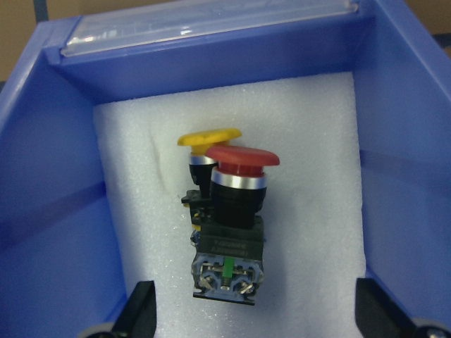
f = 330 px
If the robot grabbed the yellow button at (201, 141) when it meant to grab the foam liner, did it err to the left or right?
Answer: left
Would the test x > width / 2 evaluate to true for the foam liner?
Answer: yes
